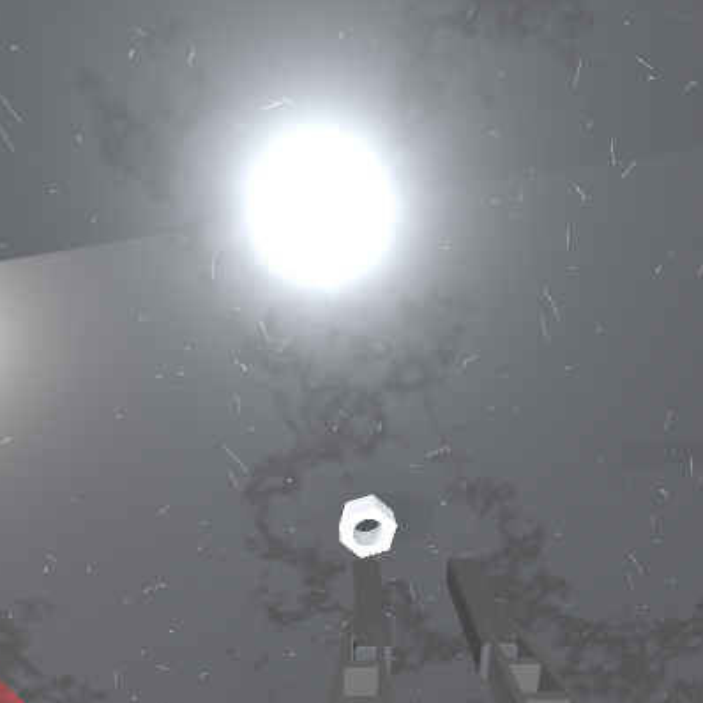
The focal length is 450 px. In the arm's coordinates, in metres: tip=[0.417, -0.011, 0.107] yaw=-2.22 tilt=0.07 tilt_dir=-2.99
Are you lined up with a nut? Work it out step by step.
Nut: pixel (366, 537)
Spot straight below the gripper: (381, 471)
Error right in the picture ~ -0.007 m
Error up in the picture ~ -0.035 m
Picture right, in the arm's axes = (cos(yaw), sin(yaw)) = (cos(-2.22), sin(-2.22)) = (-0.605, -0.797)
Picture up, in the arm's axes = (-sin(yaw), cos(yaw)) = (0.797, -0.605)
Move = error right * picture right + error up * picture up = -0.007 * (-0.605, -0.797) + (-0.035) * (0.797, -0.605) = (-0.024, 0.027) m
New position = tip + move = (0.417, -0.011) + (-0.024, 0.027) = (0.393, 0.016) m
Length of the move = sqrt((-0.024)**2 + 0.027**2) = 0.036 m
Lined up (within 0.02 m)? 0.036 >= 0.02, so no
